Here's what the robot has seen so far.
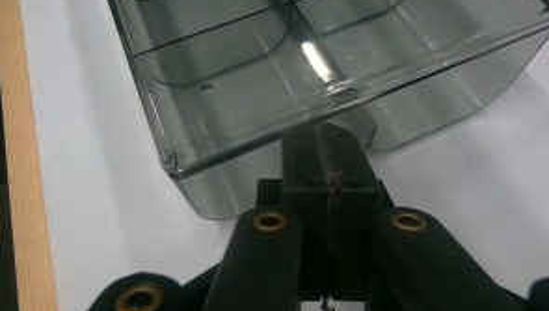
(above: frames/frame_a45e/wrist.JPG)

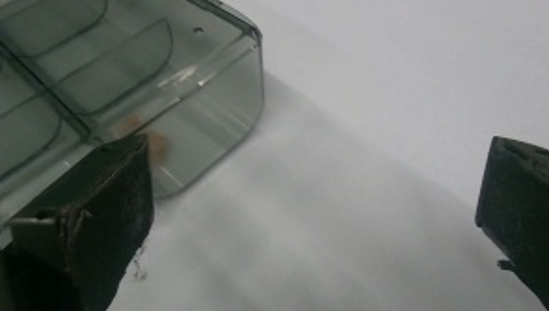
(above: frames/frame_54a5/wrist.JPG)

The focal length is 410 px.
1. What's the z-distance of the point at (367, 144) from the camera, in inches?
6.7 inches
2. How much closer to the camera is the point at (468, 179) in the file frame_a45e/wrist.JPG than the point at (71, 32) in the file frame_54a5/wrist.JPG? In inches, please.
2.8 inches
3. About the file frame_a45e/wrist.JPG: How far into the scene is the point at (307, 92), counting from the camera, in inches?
6.3 inches
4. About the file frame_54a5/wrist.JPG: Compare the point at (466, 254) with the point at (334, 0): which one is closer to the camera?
The point at (466, 254)
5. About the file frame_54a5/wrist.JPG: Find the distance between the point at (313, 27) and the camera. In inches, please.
8.6 inches
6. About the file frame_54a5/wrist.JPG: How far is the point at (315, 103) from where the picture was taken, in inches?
7.3 inches
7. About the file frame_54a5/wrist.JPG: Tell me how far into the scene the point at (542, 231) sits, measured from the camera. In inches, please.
3.0 inches
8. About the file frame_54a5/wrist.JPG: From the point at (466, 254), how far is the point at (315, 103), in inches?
3.4 inches
